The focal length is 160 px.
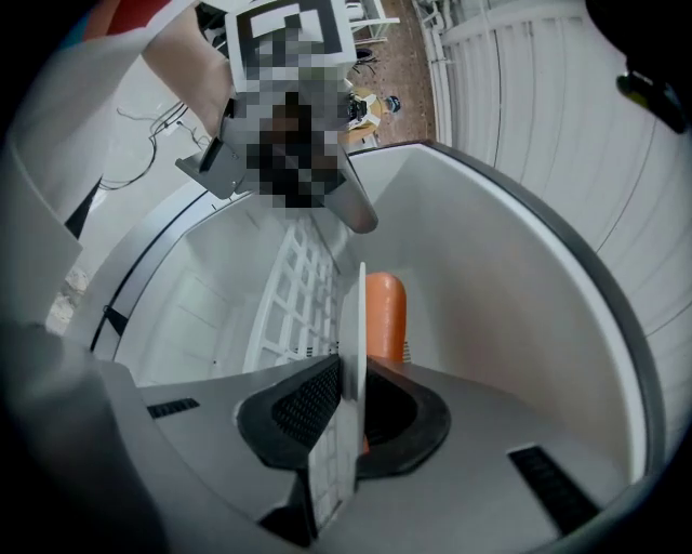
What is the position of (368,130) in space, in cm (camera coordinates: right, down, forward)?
(18.6, -131.3, 118.1)

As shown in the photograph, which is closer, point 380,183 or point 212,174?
point 212,174

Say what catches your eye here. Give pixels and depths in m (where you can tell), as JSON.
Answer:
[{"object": "orange food", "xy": [386, 315], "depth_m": 0.120}, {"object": "plate", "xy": [357, 304]}, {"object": "white wire shelf", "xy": [283, 304]}]

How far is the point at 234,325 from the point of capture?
30.9cm

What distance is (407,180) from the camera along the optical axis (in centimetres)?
17.2

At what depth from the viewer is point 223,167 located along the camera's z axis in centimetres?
9.9

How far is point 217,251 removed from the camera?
9.75 inches

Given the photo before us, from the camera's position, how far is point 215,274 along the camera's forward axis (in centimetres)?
28.2

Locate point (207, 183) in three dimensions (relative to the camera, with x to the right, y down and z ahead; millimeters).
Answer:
(-123, -81, 105)

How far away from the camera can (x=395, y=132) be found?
1.94m

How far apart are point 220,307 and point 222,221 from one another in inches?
7.86

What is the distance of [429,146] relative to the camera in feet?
0.46

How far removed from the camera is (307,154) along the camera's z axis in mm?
100

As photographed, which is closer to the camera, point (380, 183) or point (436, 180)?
point (436, 180)

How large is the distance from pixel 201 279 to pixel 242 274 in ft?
0.30

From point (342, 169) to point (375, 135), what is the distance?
1953mm

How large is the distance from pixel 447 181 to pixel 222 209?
0.29 m

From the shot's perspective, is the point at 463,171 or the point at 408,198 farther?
the point at 408,198
